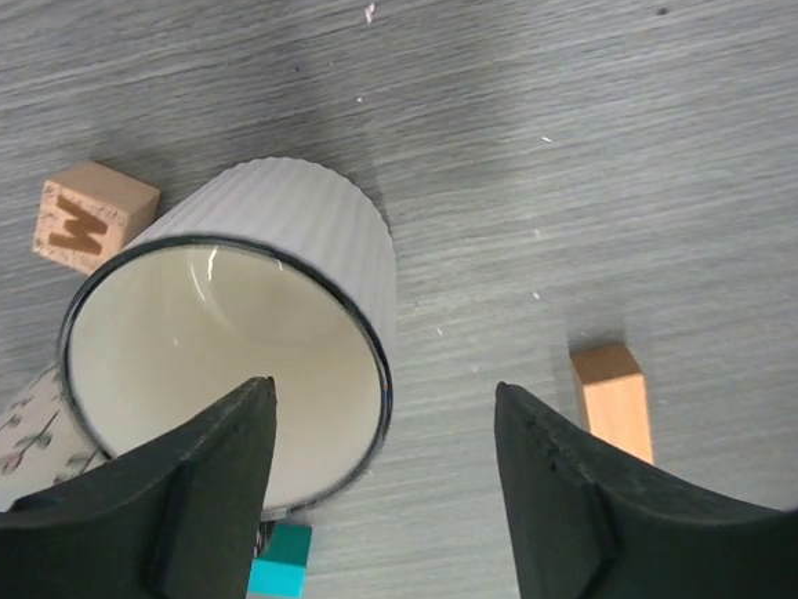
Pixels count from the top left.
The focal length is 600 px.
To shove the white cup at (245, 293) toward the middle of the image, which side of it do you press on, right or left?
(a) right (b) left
b
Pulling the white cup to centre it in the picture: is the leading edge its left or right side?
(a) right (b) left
a
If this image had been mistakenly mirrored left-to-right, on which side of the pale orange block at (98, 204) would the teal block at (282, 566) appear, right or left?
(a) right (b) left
b
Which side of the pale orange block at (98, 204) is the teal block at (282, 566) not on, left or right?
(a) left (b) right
a
